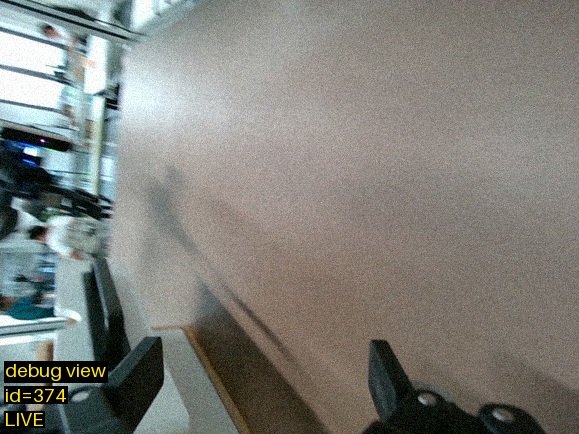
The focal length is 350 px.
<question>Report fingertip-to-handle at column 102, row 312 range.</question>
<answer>21.8 cm</answer>
